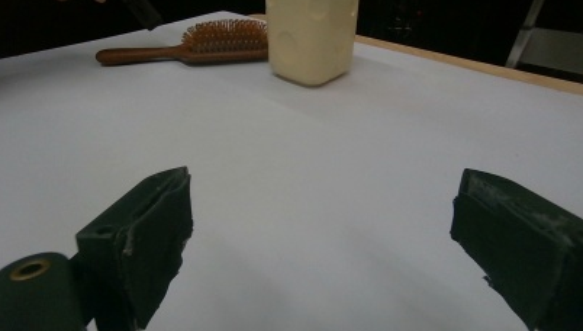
> Quick one: depth of pixel (457, 22)? Tell me briefly.
Close to 1547 mm.
> Not the pixel distance, the real one: how far is pixel (208, 144) from pixel (376, 28)? Tell me briefly.
Around 1588 mm.
> Pick the farther one: pixel (376, 118) or pixel (58, 199). Answer in a sentence.
Pixel (376, 118), it's more distant.
> How far is pixel (208, 144) from me, looking through this camera? Answer in a sentence.
Its depth is about 270 mm.
> Ranking pixel (221, 222) and pixel (412, 308) by distance from the camera, which comes out farther? Answer in a sentence.
That would be pixel (221, 222).
> For the log: distance between pixel (221, 222) and pixel (457, 22)? Answer in a sentence.
It's about 1759 mm.
> Determine whether pixel (376, 28) is positioned at a distance of less than 900 mm from the camera. (Y/N)
N
> What's the as-the-crow-flies distance from pixel (58, 199) to pixel (376, 118)? Answer in a sentence.
That's roughly 268 mm.
